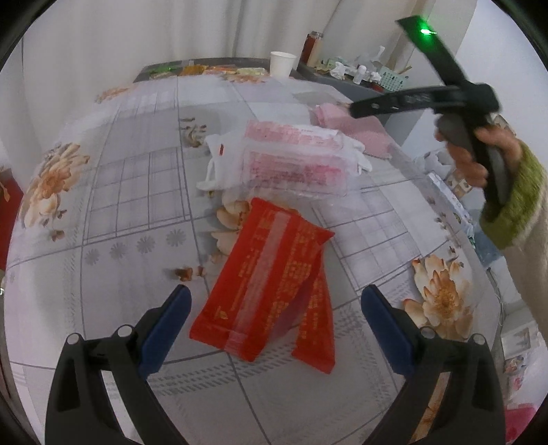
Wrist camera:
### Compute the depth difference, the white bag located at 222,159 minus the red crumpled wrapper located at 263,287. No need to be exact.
~5 cm

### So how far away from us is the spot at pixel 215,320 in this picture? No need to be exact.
~11 cm

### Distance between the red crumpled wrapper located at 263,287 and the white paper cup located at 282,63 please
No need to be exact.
~57 cm

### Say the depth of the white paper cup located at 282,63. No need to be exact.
~45 cm

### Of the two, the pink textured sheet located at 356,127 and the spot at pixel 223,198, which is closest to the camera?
The spot at pixel 223,198

